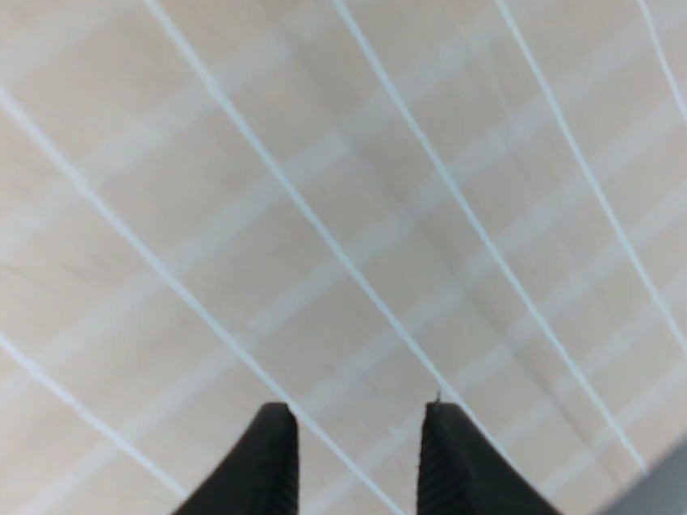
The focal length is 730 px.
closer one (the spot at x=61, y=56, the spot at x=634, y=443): The spot at x=61, y=56
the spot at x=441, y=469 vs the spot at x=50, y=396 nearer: The spot at x=441, y=469
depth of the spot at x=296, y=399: 0.262 metres
